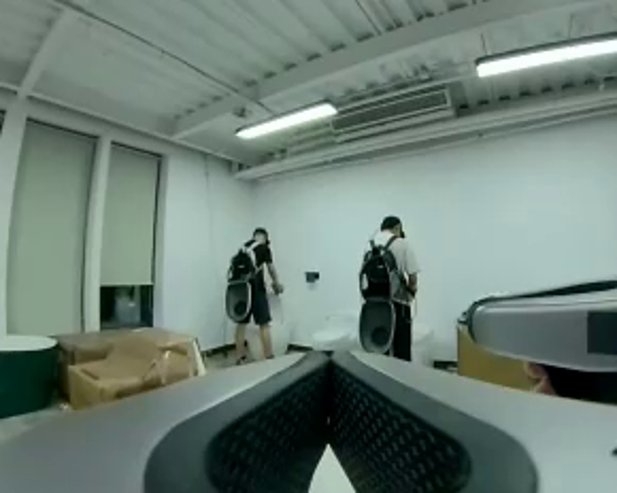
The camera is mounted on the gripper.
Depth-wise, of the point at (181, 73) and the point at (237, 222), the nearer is the point at (181, 73).
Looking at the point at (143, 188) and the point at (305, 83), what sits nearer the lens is the point at (305, 83).
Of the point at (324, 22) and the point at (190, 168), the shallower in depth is the point at (324, 22).
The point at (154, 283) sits 376 cm from the camera.
